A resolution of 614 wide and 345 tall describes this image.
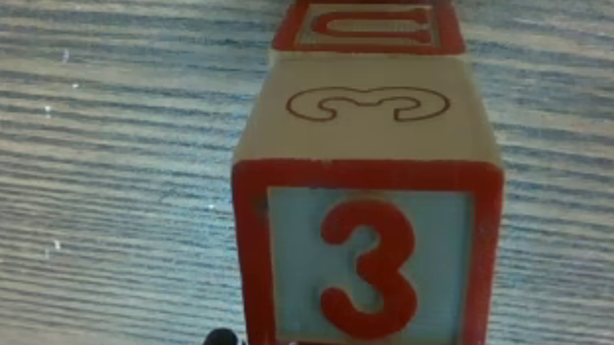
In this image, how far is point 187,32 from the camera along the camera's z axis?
127 millimetres

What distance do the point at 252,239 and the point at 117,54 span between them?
0.075m

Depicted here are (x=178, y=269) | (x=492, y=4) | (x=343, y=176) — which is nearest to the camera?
(x=343, y=176)

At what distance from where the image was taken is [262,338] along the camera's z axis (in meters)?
0.077

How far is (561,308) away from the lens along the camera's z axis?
0.499ft

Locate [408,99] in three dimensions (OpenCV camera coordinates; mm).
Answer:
(13, -9, 80)

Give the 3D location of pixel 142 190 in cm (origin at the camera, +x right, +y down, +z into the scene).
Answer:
(-3.8, 0.4, 14.8)

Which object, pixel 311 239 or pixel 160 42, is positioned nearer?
pixel 311 239

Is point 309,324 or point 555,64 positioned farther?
point 555,64

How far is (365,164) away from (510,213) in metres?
0.083

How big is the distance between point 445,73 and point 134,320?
116mm

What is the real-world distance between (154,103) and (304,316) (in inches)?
2.98

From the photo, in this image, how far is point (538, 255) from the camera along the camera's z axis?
0.478 feet

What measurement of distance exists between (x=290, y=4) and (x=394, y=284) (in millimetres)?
68

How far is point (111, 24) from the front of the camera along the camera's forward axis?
128mm

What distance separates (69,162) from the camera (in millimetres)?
146

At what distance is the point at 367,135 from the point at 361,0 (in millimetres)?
56

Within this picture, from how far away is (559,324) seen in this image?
15.5cm

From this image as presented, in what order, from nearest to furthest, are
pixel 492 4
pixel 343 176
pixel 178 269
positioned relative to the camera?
pixel 343 176 → pixel 492 4 → pixel 178 269

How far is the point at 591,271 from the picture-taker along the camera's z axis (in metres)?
0.146

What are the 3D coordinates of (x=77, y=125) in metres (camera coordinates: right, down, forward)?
(-0.051, -0.011, 0.141)

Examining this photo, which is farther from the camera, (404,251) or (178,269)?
(178,269)

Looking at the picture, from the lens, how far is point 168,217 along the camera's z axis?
0.151 meters
